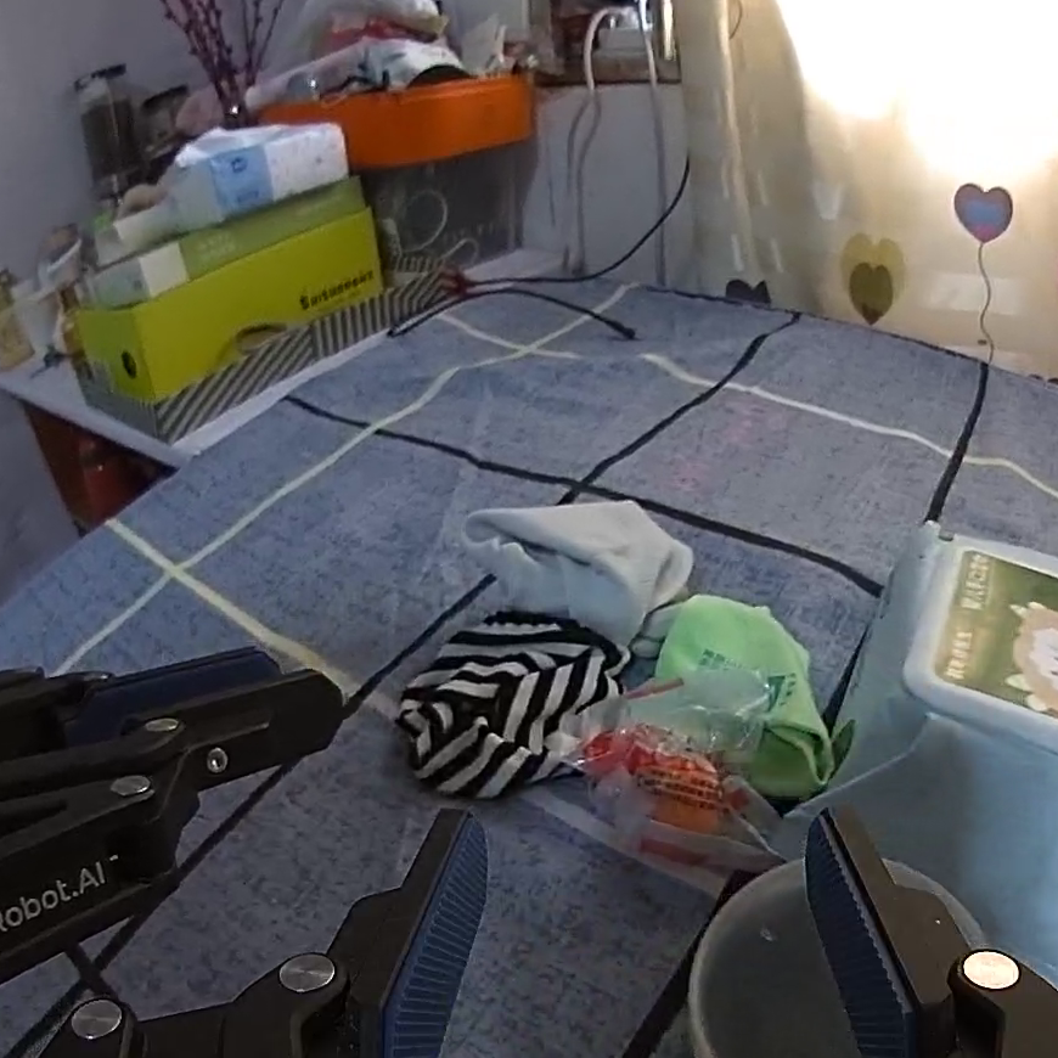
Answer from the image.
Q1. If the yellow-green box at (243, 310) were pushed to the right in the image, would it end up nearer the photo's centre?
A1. Yes.

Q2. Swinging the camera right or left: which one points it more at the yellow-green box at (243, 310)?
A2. Left.

